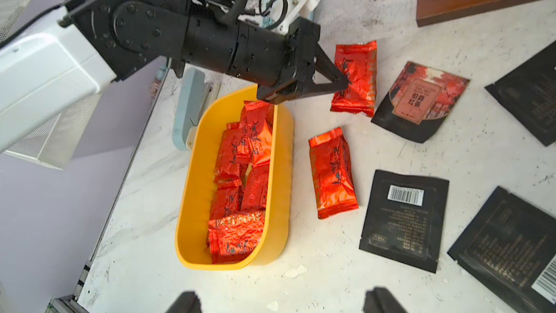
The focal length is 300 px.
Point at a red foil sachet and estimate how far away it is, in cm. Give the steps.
Location: (354, 79)
Edge pixels: (352, 113), (358, 44)
Size in the image = √((358 − 352)² + (113 − 44)²) = 69 px
True size ≈ 8.9 cm
Depth = focal length × true size ÷ size in the image = 300 × 8.9 ÷ 69 = 38.7 cm
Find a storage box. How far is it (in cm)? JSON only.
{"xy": [195, 189], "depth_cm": 45.8}
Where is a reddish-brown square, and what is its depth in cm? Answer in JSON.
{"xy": [420, 100], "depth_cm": 35.6}
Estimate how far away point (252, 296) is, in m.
0.39
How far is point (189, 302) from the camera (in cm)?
8.4
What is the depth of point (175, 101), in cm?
70.4
